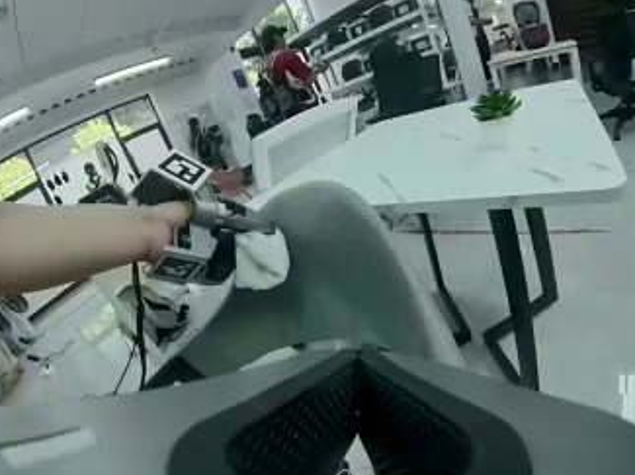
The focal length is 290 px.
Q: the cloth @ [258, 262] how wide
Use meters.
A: about 0.076 meters
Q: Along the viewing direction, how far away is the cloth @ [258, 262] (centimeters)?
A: about 37.8 centimeters
